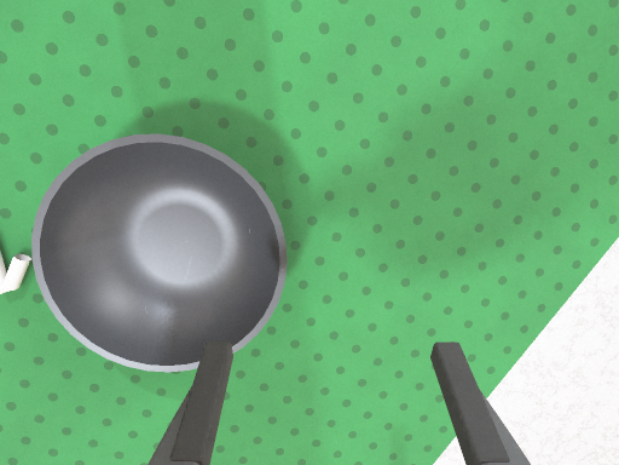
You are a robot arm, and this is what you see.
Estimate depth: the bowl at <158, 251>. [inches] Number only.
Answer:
6.8
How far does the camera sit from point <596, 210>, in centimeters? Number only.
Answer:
19.4
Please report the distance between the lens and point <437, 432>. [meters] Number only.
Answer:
0.215
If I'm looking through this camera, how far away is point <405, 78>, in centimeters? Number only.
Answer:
17.1
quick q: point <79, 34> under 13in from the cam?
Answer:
Yep.
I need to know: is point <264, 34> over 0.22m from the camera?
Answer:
Nope.
